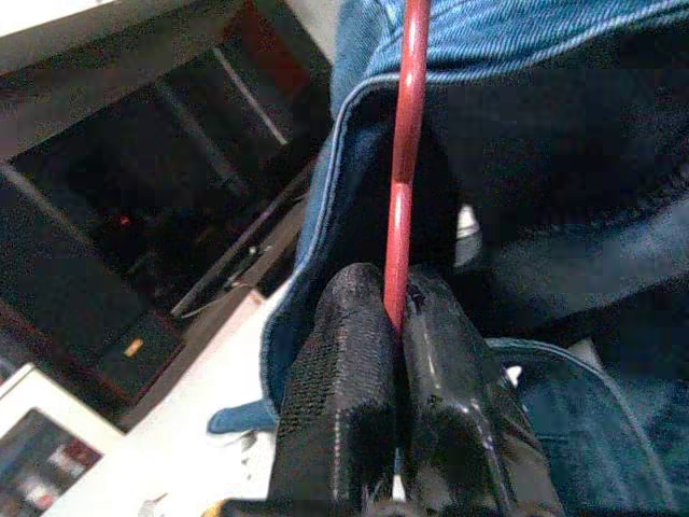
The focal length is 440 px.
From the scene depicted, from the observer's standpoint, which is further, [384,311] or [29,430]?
[29,430]

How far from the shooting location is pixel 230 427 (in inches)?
14.52

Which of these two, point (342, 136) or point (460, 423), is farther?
point (342, 136)

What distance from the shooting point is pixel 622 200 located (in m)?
0.128

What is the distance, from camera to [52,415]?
996 mm

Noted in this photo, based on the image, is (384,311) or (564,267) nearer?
(384,311)

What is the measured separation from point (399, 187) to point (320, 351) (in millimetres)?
32

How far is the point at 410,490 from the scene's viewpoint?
62 mm

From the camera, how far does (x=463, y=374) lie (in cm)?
6.1

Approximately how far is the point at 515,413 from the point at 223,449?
376mm

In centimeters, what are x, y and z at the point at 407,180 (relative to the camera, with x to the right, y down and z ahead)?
(1.1, -1.4, 7.8)

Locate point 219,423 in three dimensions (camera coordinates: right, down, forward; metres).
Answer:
(-0.111, 0.141, 0.378)

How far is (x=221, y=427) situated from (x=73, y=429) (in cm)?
85.8

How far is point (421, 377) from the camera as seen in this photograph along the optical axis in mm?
61

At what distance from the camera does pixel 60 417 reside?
1003mm

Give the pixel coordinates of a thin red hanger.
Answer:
[406, 162]

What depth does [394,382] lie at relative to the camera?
0.066m
